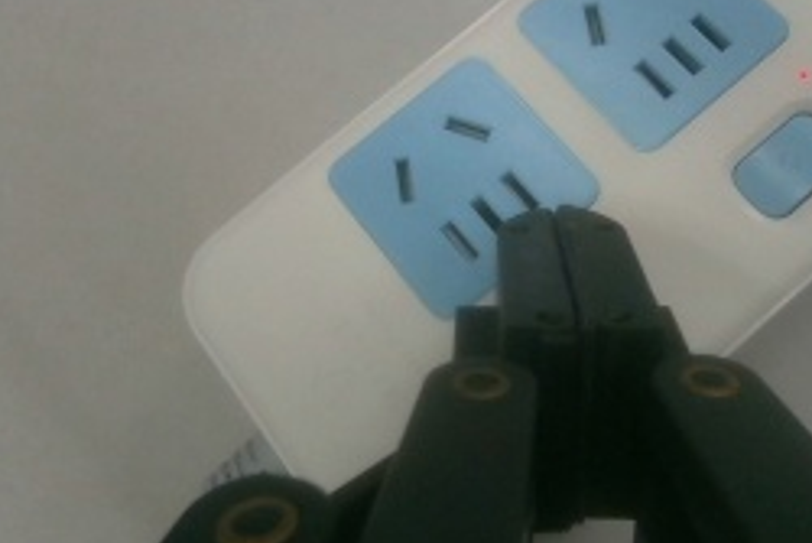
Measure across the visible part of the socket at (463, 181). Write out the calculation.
Physical size: about 3.4 cm
Opposite edges: (380, 253), (538, 118)
Size in pixels = sqrt((538 - 380)^2 + (253 - 118)^2) = 208 px
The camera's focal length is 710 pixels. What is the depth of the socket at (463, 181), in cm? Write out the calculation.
Distance from the camera = focal length * physical size / size in pixels = 710 * 3.4 / 208 = 11.6 cm
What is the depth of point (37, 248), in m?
0.153
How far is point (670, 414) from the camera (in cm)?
6.7
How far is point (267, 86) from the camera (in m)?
0.157
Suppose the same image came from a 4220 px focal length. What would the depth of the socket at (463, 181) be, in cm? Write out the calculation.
Distance from the camera = focal length * physical size / size in pixels = 4220 * 3.4 / 208 = 69.0 cm
